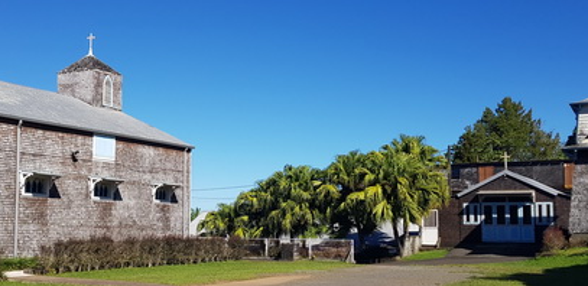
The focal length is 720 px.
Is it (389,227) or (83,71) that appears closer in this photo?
(83,71)

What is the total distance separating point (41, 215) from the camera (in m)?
28.4

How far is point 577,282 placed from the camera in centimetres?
2062

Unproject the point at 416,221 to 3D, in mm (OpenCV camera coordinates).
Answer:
(6229, 4010, 36942)

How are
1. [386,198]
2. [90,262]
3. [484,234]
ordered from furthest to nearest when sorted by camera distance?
[484,234], [386,198], [90,262]

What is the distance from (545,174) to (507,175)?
9663 millimetres

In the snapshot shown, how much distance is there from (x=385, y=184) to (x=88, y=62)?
676 inches

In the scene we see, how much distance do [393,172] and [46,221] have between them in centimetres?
1705

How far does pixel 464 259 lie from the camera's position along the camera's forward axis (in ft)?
117

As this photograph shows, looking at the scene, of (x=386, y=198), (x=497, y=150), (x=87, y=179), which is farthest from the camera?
(x=497, y=150)

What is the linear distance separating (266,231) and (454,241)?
12263 millimetres

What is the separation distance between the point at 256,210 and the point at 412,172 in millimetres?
9363

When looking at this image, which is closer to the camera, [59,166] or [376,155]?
[59,166]

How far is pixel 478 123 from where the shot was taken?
3061 inches

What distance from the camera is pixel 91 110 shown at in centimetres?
3613

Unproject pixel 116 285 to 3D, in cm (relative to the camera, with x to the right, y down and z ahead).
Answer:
(-500, 400, 1998)

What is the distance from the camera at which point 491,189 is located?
43482 mm

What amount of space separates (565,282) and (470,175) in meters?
33.7

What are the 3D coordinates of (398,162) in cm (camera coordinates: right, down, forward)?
(527, 100, 3696)

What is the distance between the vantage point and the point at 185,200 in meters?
37.2

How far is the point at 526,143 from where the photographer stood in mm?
79221

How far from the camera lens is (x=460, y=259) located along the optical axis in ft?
117

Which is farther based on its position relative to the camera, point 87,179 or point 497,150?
point 497,150
